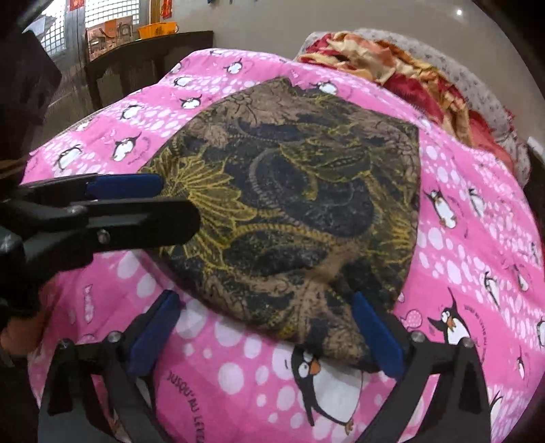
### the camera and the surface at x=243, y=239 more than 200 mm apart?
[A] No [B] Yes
[A]

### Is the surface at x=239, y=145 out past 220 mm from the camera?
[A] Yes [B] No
[B]

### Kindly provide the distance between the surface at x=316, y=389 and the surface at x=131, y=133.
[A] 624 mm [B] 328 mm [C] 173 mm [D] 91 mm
[B]

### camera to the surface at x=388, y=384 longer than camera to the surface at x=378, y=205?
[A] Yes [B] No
[B]

